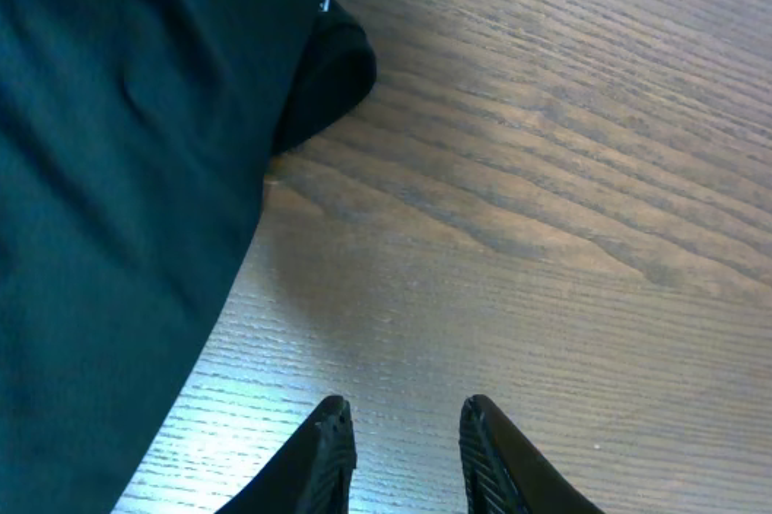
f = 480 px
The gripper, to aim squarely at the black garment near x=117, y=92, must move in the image up.
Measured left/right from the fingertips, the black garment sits 99 mm left.
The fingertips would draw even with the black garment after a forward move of 98 mm.
